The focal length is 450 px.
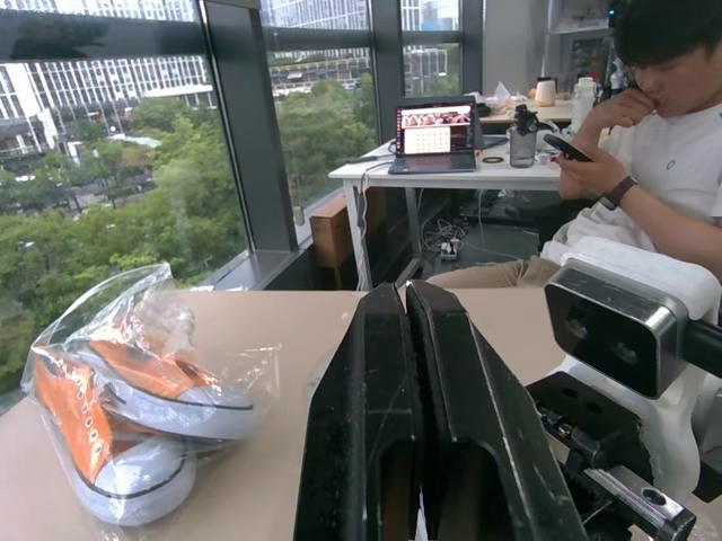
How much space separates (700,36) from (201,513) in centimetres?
108.2

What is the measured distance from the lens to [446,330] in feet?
0.242

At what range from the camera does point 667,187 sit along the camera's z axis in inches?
36.51

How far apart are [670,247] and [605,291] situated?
0.872m

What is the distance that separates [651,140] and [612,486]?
1.049 meters

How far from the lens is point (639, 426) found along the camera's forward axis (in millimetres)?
160

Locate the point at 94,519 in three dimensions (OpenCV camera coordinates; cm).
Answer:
(-22.4, 20.7, 36.5)

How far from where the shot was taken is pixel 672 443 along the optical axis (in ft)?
0.525

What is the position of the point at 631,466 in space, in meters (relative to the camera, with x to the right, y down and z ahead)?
(0.097, 0.070, 0.158)

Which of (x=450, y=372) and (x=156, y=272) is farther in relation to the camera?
(x=156, y=272)

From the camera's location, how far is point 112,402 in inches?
14.50

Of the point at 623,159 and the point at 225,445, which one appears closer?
the point at 225,445

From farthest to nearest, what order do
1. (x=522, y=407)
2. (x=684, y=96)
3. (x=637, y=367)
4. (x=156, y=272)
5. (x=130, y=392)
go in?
(x=684, y=96) > (x=156, y=272) > (x=130, y=392) > (x=637, y=367) > (x=522, y=407)

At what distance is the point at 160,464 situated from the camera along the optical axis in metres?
0.357

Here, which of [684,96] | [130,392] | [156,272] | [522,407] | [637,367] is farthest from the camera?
[684,96]

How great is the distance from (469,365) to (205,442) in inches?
14.99

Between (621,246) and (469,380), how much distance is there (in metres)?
0.125

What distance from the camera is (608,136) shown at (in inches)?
41.00

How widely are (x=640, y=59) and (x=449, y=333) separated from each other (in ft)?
3.354

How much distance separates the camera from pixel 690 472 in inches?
6.38

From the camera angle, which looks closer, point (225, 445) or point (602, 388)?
point (602, 388)

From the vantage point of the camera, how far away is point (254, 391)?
0.449 m

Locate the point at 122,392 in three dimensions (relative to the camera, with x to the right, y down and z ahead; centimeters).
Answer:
(-19.8, 10.0, 36.3)
